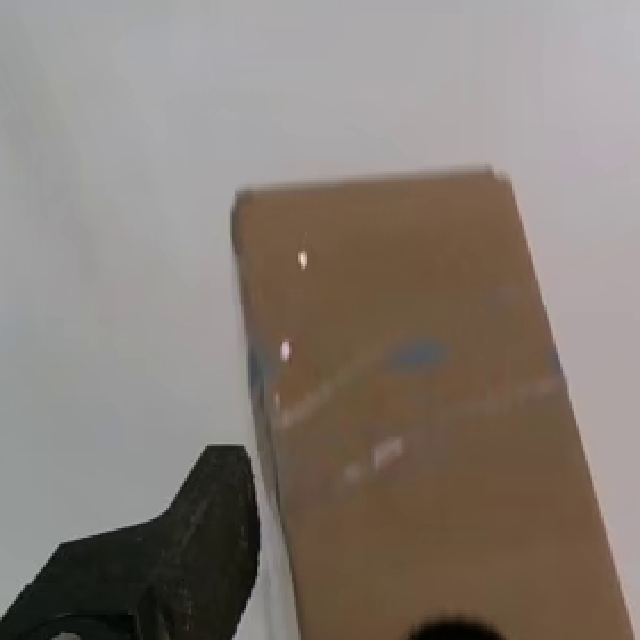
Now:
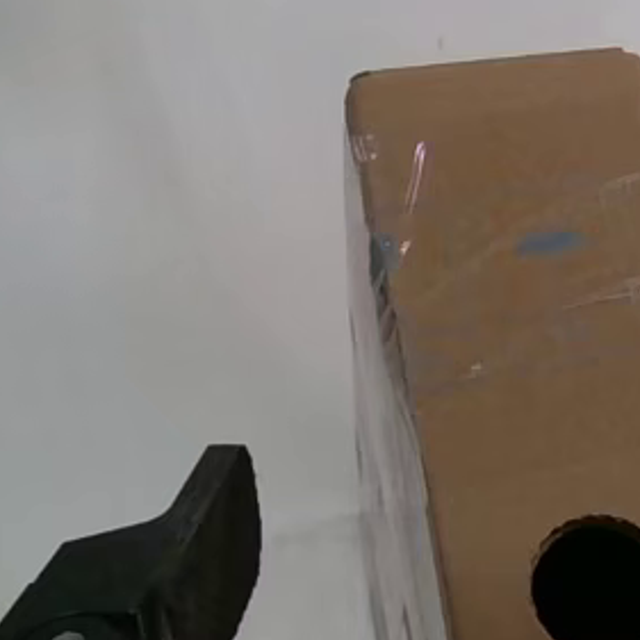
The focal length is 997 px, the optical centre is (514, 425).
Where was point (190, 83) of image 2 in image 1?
[102, 135]
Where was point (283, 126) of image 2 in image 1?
[195, 180]
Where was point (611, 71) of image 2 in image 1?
[480, 195]
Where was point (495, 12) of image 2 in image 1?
[405, 73]
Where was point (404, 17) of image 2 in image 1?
[316, 76]
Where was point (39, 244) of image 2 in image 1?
out of view
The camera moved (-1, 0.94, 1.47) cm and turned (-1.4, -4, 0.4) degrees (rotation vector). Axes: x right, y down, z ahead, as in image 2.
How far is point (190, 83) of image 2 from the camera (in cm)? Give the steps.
Same point in image 1: (102, 135)
Lens distortion: small
Without the rotation = (102, 135) rotated by (1.4, 4, -0.4) degrees = (177, 119)
Shift in y = 119 - 83 = 36 px
Pixels from centre = 119 - 425 = -306 px
Depth = (focal length * move down - pixels from centre * move ahead) / shift = (997 * 0.94 - (-306) * 1.47) / 36 = (937.18 - (-449.82)) / 36 = 1387 / 36 = 38.5 cm
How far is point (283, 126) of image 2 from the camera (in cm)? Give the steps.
Same point in image 1: (195, 180)
Lens distortion: small
Without the rotation = (195, 180) rotated by (1.4, 4, -0.4) degrees = (267, 161)
Shift in y = 161 - 126 = 35 px
Pixels from centre = 161 - 425 = -264 px
Depth = (focal length * move down - pixels from centre * move ahead) / shift = (997 * 0.94 - (-264) * 1.47) / 35 = (937.18 - (-388.08)) / 35 = 1325.26 / 35 = 37.9 cm
